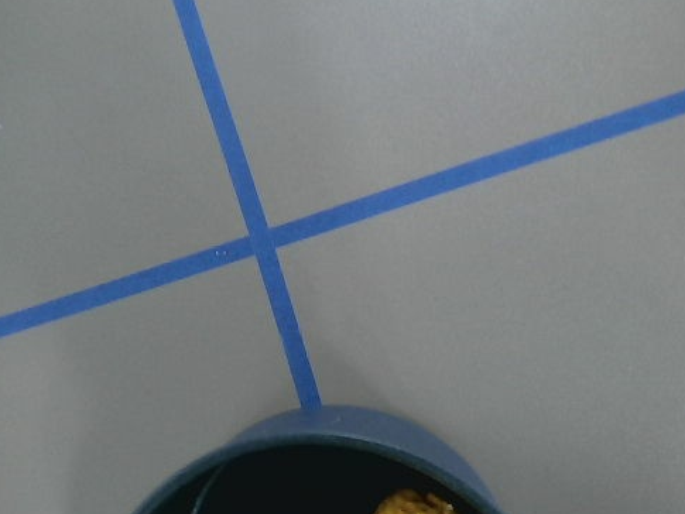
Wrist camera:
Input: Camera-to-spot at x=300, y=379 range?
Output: 0.308 m.
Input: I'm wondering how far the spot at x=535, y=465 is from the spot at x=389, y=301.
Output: 0.100 m.
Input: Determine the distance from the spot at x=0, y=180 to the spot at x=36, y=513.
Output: 0.170 m.
